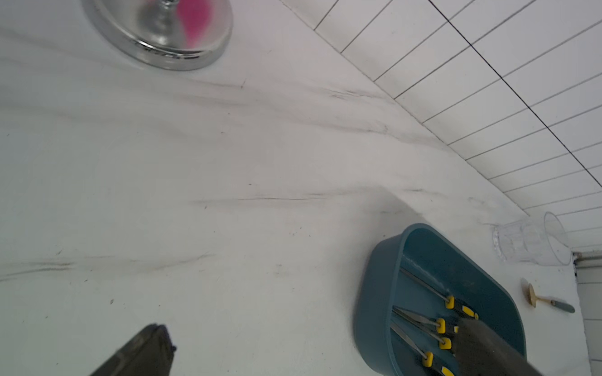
[request] How far is the spot at column 62, row 190 away from the spot at column 512, row 333?
(a) 54.8 centimeters
(b) 116.6 centimeters
(c) 25.7 centimeters
[reply] a
[request] How much distance separates the camera from the spot at column 62, row 190?
(a) 23.9 centimeters
(b) 4.2 centimeters
(c) 7.5 centimeters
(d) 13.4 centimeters
[reply] a
[request] Length of the straight line joining the spot at column 189, row 69 and the spot at column 353, row 96?
(a) 52.6 centimeters
(b) 25.6 centimeters
[reply] b
